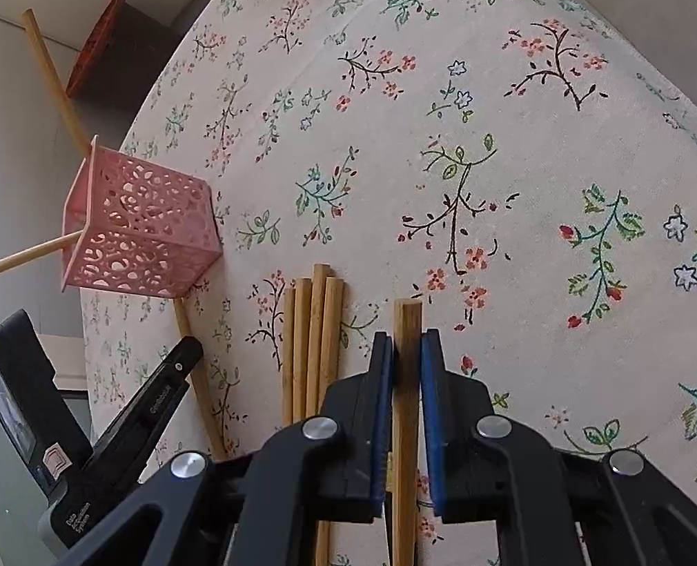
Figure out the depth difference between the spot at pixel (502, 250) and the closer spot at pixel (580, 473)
Roughly 95 millimeters.
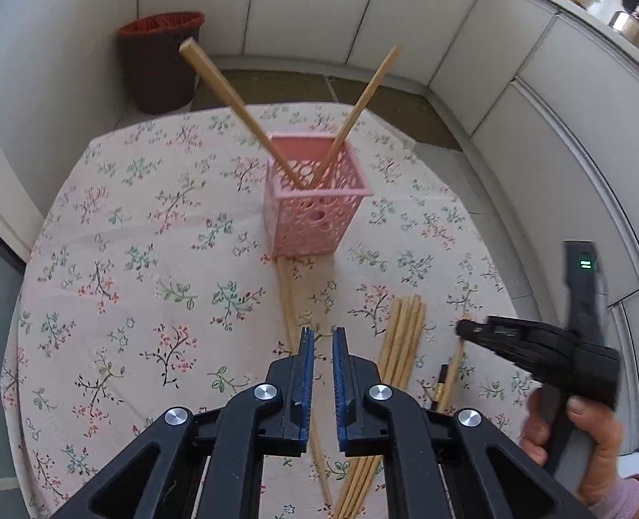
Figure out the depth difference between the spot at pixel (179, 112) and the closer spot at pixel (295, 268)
Roughly 455 millimeters.
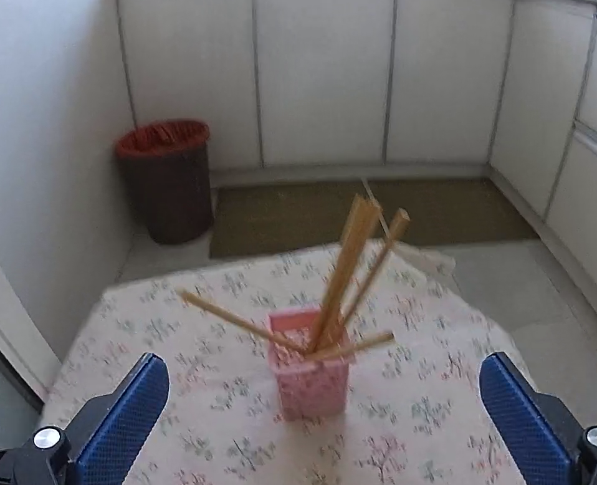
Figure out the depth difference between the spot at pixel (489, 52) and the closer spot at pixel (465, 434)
Roughly 667 millimeters.
